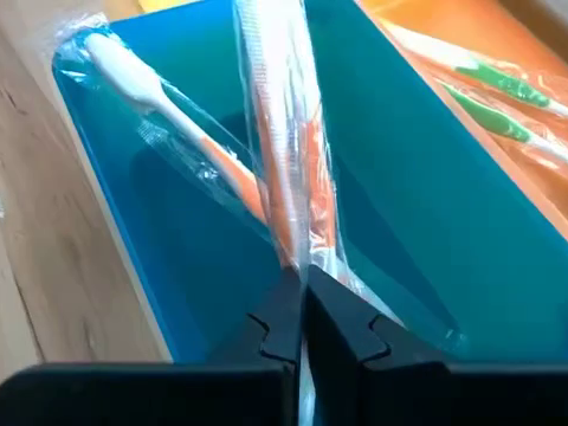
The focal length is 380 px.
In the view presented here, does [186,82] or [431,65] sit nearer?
[186,82]

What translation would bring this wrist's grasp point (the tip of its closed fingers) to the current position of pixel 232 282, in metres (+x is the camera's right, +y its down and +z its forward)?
(-0.029, 0.012, 0.058)

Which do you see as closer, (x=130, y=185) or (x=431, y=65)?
(x=130, y=185)

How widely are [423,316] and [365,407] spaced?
12.2 centimetres

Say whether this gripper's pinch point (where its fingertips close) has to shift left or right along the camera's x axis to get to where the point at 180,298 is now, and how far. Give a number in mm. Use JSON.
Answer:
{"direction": "left", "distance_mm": 50}

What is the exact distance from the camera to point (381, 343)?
0.207 feet

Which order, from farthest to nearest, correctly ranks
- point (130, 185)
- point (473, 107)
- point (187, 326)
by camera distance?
point (473, 107) → point (130, 185) → point (187, 326)

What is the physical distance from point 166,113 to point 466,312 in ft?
0.46

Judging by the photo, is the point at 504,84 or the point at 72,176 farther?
the point at 504,84

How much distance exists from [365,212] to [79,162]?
14.5cm

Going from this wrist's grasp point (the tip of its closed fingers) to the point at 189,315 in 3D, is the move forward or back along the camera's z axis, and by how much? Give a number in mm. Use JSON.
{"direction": "forward", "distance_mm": 48}

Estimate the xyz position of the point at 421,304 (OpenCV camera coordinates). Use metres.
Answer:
(0.060, 0.040, 0.171)

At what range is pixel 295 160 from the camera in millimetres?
111

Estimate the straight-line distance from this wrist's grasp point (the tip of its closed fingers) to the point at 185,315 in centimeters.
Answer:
7.2

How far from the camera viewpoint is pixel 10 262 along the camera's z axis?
163 millimetres

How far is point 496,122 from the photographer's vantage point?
0.22 metres

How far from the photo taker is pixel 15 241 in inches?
6.57

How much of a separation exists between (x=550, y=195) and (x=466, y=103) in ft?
0.23

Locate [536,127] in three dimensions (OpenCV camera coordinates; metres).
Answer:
(0.152, -0.052, 0.235)

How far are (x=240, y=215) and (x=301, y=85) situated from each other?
0.283 feet

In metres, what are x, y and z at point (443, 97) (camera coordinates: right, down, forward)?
(0.092, -0.067, 0.226)

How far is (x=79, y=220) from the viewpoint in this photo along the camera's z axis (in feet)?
0.58

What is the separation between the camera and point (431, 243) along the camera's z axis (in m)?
0.17

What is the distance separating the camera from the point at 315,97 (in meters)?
0.11

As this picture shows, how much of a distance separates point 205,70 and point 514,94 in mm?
191

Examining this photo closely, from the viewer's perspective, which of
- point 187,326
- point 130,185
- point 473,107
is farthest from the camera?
point 473,107

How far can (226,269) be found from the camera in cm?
17.0
